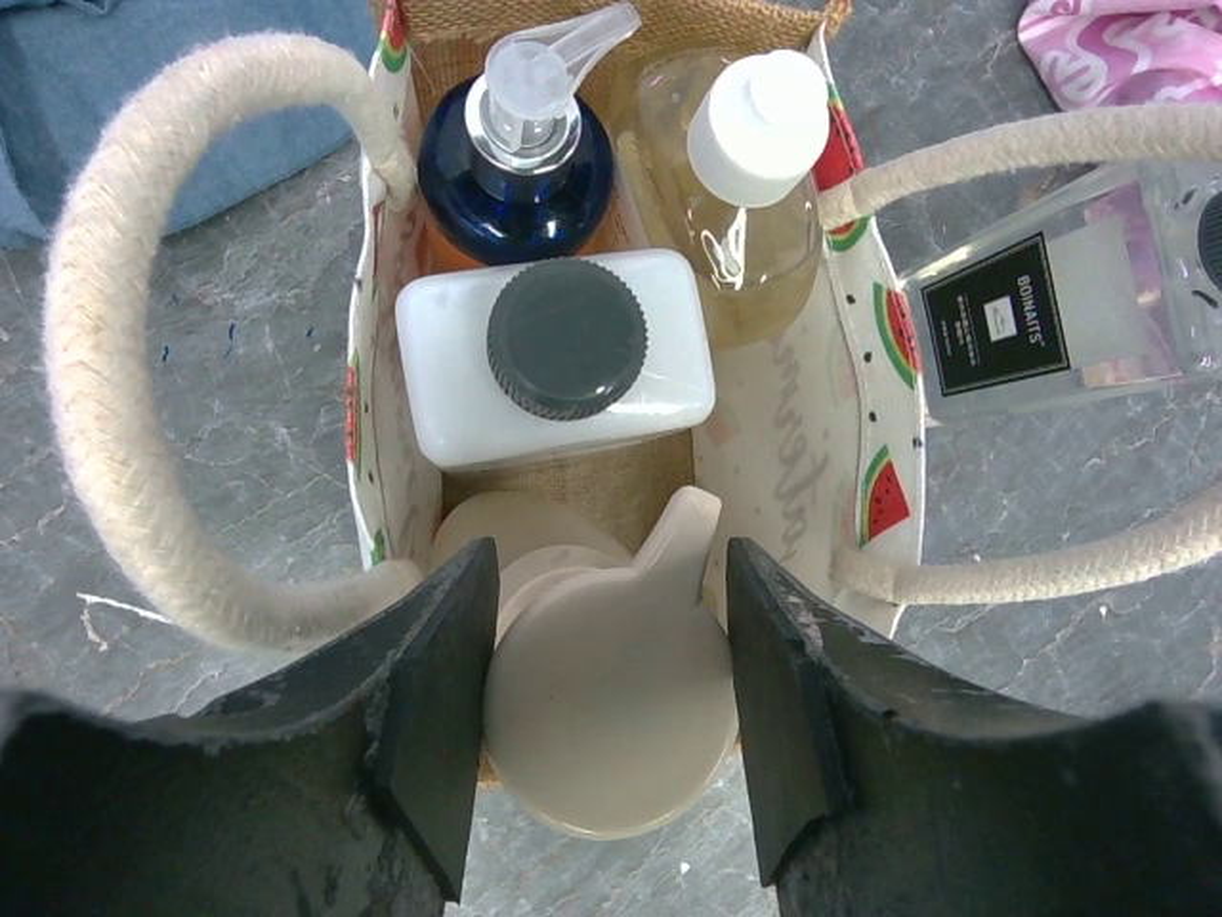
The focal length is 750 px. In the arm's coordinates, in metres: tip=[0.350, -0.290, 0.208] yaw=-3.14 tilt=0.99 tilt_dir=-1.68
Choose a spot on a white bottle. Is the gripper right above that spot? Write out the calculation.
White bottle: at (566, 354)
Where the gripper would land: (611, 553)
Gap right in the picture: about -0.008 m
Gap up in the picture: about 0.042 m
Picture right, in the arm's axes = (cos(yaw), sin(yaw)) = (cos(-3.14), sin(-3.14)) = (-1.000, -0.002)
Picture up, in the arm's axes = (-sin(yaw), cos(yaw)) = (0.002, -1.000)
Move = gap right * picture right + gap up * picture up = -0.008 * (-1.000, -0.002) + 0.042 * (0.002, -1.000) = (0.008, -0.042) m
Goal = tip + move = (0.350, -0.290) + (0.008, -0.042) = (0.358, -0.332) m
Length of the move = sqrt(0.008^2 + (-0.042)^2) = 0.043 m
Lined up (within 0.02 m)? 0.043 >= 0.02, so no
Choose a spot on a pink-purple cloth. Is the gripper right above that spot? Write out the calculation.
Pink-purple cloth: at (1100, 52)
Where the gripper would land: (611, 553)
Gap right in the picture: about 0.277 m
Gap up in the picture: about 0.245 m
Picture right, in the arm's axes = (cos(yaw), sin(yaw)) = (cos(-3.14), sin(-3.14)) = (-1.000, -0.002)
Picture up, in the arm's axes = (-sin(yaw), cos(yaw)) = (0.002, -1.000)
Move = gap right * picture right + gap up * picture up = 0.277 * (-1.000, -0.002) + 0.245 * (0.002, -1.000) = (-0.277, -0.246) m
Goal = tip + move = (0.350, -0.290) + (-0.277, -0.246) = (0.073, -0.536) m
Length of the move = sqrt((-0.277)^2 + (-0.246)^2) = 0.370 m
Lined up (within 0.02 m)? 0.370 >= 0.02, so no
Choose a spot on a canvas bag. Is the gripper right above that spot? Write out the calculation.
Canvas bag: at (812, 434)
Where the gripper would land: (611, 553)
Gap right in the picture: about 0.086 m
Gap up in the picture: about 0.038 m
Picture right, in the arm's axes = (cos(yaw), sin(yaw)) = (cos(-3.14), sin(-3.14)) = (-1.000, -0.002)
Picture up, in the arm's axes = (-sin(yaw), cos(yaw)) = (0.002, -1.000)
Move = gap right * picture right + gap up * picture up = 0.086 * (-1.000, -0.002) + 0.038 * (0.002, -1.000) = (-0.086, -0.038) m
Goal = tip + move = (0.350, -0.290) + (-0.086, -0.038) = (0.264, -0.328) m
Length of the move = sqrt((-0.086)^2 + (-0.038)^2) = 0.094 m
Lined up (within 0.02 m)? 0.094 >= 0.02, so no
